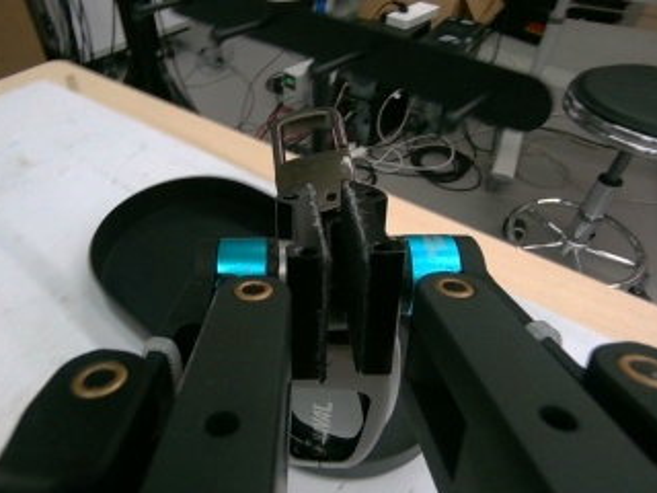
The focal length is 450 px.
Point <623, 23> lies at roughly 230.8 centimeters from the camera.
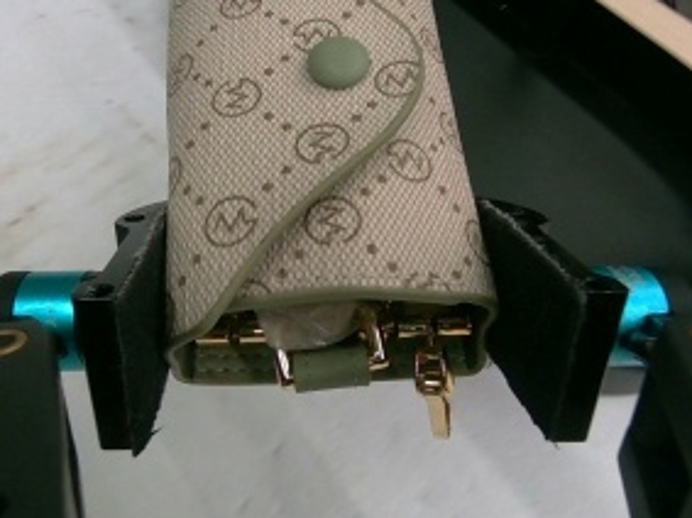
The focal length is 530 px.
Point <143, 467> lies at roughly 15.4 centimeters from the camera.
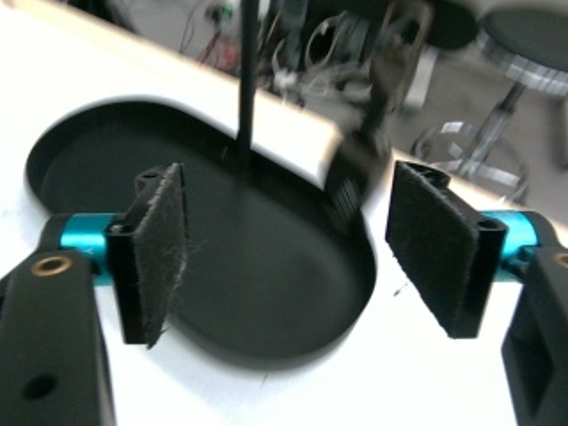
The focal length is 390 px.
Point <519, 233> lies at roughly 8.6 centimeters from the camera.
